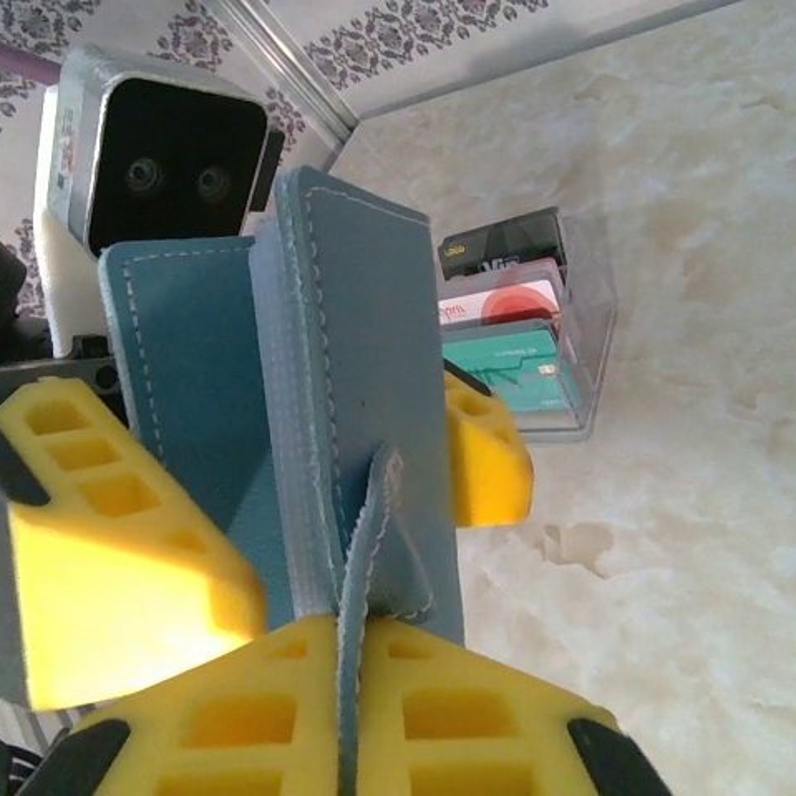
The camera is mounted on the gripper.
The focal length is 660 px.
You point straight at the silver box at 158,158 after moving 4.2 centimeters to the left and 5.8 centimeters up.
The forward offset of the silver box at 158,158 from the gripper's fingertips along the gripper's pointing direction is 9.3 centimeters.
